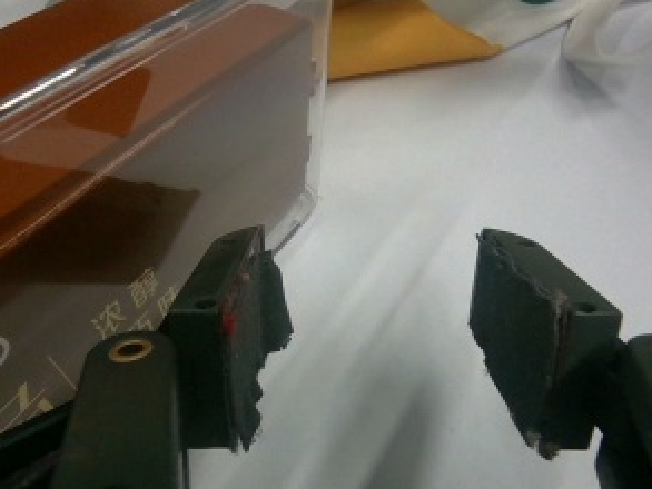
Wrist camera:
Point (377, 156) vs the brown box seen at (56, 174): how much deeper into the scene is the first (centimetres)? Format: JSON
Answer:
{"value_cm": 10.3}
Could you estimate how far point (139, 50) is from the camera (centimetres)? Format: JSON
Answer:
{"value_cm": 6.2}
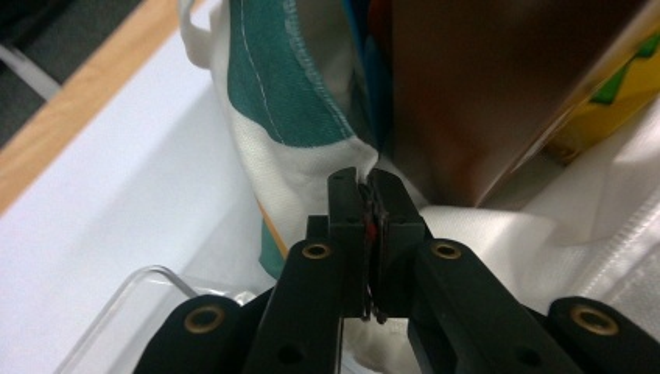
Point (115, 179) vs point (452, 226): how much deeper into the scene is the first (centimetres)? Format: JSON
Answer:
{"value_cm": 9.1}
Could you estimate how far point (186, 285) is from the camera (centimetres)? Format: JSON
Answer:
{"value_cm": 19.2}
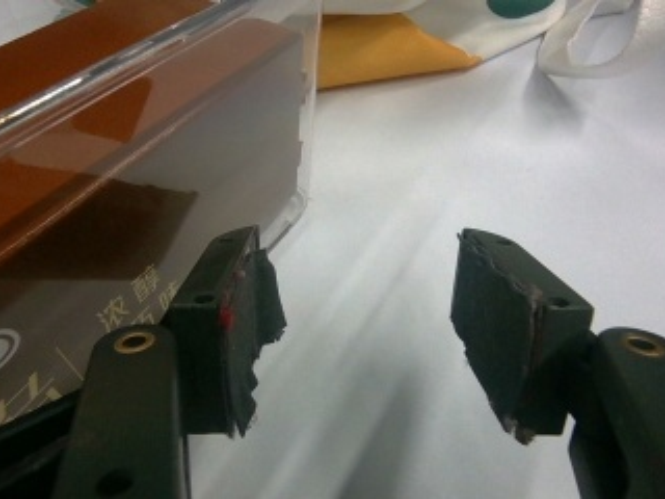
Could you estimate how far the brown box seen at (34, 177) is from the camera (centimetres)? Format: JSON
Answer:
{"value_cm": 6.5}
